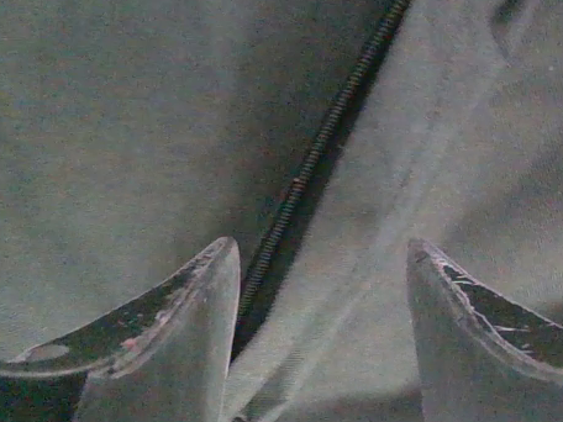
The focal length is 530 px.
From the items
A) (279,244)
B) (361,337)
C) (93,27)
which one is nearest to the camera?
(93,27)

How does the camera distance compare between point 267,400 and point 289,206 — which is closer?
point 289,206

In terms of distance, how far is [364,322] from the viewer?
0.218 meters

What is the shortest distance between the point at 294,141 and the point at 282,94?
0.054ft

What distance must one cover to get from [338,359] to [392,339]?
24 mm

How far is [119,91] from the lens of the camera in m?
0.167

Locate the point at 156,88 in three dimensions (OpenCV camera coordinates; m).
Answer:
(-0.039, -0.038, 0.167)

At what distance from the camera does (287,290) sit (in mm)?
164

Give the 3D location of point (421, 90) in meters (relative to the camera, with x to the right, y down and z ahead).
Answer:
(0.039, -0.034, 0.144)

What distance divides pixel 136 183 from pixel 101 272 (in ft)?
0.115

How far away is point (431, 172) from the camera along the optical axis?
0.161 meters

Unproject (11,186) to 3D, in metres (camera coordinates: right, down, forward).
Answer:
(-0.084, -0.008, 0.173)

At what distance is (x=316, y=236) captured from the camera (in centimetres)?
15.7

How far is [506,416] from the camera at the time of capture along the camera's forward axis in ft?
0.205

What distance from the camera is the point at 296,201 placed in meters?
0.182

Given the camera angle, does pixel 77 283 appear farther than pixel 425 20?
Yes

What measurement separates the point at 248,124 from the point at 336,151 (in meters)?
0.035

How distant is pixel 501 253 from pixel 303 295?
0.090 metres

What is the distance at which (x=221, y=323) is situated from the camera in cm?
12.1

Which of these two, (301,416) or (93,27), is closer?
(93,27)

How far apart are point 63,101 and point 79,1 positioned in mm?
30

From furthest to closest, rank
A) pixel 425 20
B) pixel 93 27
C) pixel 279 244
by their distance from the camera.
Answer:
pixel 279 244 > pixel 93 27 > pixel 425 20

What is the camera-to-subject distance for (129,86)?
16.6 cm
